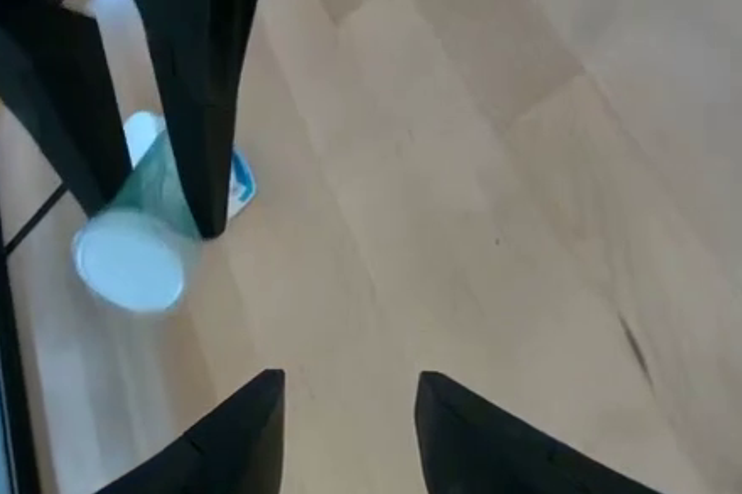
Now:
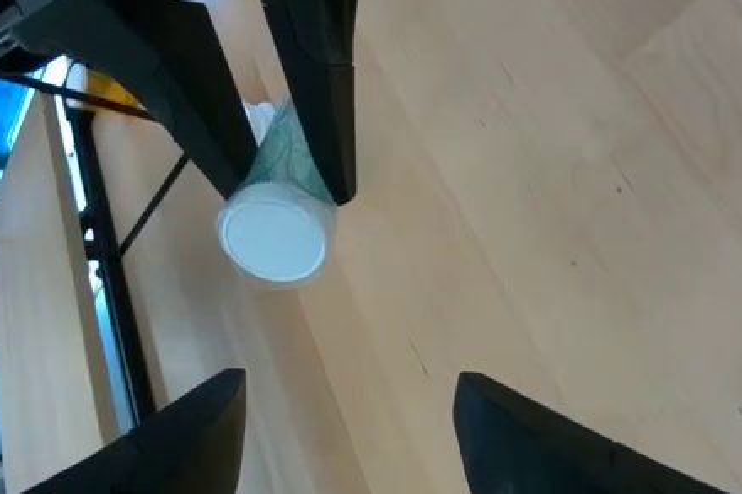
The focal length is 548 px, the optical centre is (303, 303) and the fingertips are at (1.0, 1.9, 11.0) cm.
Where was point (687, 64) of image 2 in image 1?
[558, 139]
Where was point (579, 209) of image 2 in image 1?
[461, 255]
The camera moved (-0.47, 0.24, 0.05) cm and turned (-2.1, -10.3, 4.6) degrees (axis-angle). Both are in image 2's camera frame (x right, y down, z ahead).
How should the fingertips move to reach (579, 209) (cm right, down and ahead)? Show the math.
Same point in image 1: (461, 255)
Lens distortion: small
Without the rotation = (461, 255) rotated by (2.1, 10.3, -4.6) degrees = (570, 213)
Shift in x = 570 − 579 = -9 px, too small to triangulate
Depth by eye ≈ 26.1 cm
Right of the camera ≈ 13.3 cm
Down from the camera ≈ -4.5 cm
Offset = (right, down, depth) − fingertips = (13.3, -4.5, 26.1) − (1.0, 1.9, 11.0) = (12.3, -6.4, 15.1) cm
If I closed now, would that point be between the fingertips? no
